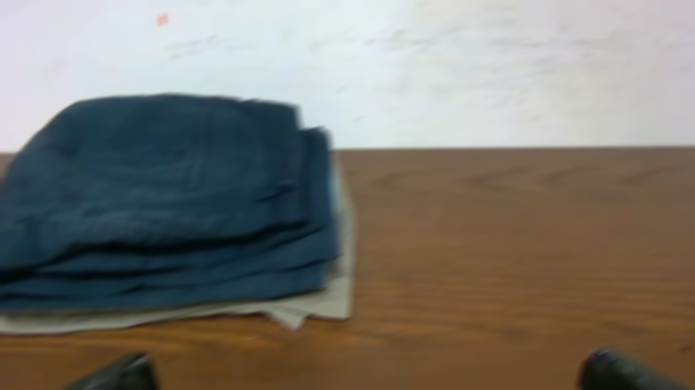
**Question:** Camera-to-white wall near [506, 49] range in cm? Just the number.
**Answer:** 54.7

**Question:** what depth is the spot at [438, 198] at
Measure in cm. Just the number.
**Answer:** 49.5

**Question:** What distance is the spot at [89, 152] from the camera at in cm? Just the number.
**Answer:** 39.8

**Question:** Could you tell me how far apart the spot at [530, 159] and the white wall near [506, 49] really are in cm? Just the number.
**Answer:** 14.5

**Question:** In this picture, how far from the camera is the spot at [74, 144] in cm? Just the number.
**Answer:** 39.9

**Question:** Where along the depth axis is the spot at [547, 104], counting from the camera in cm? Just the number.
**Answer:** 58.1

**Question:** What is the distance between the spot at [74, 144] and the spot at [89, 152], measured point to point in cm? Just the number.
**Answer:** 1.5

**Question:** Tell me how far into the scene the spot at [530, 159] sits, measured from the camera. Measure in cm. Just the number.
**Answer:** 58.3

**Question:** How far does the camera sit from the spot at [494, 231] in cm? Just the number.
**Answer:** 43.6

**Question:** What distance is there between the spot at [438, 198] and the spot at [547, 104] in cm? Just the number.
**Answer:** 22.1

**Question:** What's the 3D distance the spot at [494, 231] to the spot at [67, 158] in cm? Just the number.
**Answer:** 38.2

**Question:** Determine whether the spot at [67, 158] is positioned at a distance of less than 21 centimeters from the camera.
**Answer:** No.

